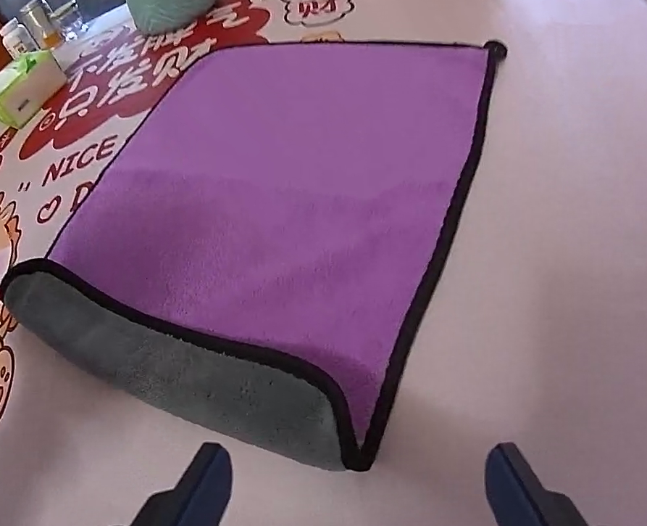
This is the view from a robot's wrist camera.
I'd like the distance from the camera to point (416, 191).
Approximately 0.263m.
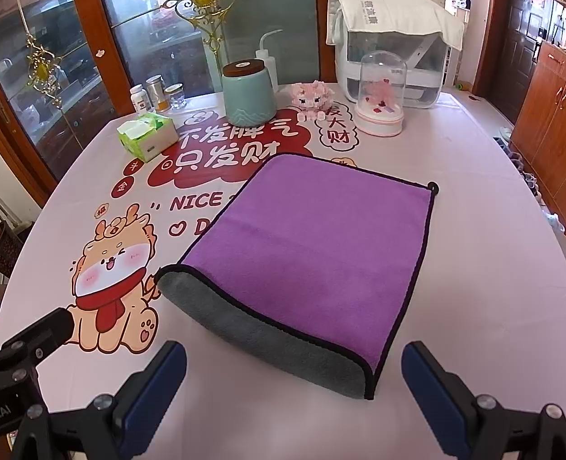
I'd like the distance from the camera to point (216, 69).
Approximately 0.731m.
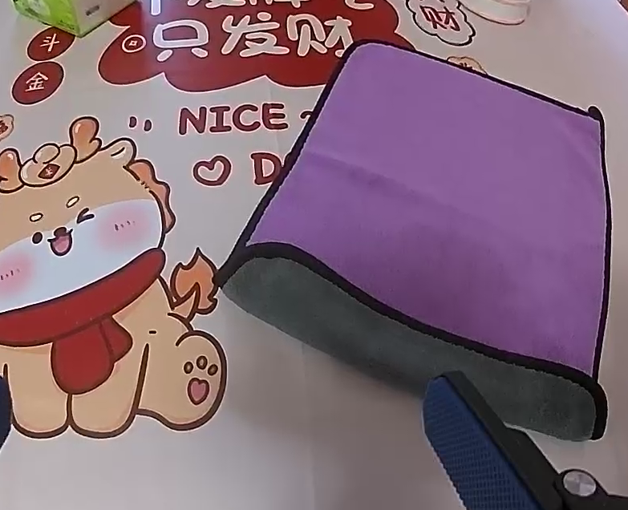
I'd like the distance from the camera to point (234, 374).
Approximately 0.306m.
